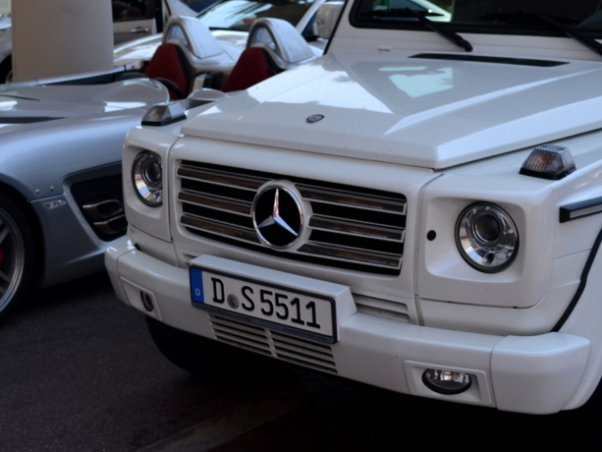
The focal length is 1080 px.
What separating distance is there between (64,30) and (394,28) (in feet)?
16.7

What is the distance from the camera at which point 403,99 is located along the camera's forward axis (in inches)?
142

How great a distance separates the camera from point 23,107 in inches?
225

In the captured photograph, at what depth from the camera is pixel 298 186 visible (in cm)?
331

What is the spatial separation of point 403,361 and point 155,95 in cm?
340

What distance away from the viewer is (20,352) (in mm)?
4840

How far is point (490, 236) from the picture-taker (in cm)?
306

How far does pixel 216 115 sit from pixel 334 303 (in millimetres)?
878

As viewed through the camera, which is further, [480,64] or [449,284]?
[480,64]

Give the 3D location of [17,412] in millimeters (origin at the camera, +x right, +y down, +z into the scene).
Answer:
(-1109, 728, 4204)

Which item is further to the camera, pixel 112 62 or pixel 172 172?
pixel 112 62

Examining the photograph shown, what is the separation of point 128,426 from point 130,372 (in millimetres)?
551

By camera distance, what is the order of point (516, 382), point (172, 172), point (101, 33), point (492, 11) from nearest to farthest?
point (516, 382)
point (172, 172)
point (492, 11)
point (101, 33)

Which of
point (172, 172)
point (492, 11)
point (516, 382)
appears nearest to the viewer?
point (516, 382)

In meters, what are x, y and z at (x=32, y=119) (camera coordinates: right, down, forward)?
(-1.37, -0.54, 5.44)

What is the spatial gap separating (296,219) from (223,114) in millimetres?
559

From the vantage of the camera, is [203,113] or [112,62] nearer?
[203,113]

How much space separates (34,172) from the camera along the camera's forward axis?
16.7 ft

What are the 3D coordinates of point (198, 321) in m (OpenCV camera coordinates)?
(-0.34, 0.31, 3.56)

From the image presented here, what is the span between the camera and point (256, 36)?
19.2ft

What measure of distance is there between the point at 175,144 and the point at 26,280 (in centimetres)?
179

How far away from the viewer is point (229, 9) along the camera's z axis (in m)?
11.0

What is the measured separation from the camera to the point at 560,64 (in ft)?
13.4
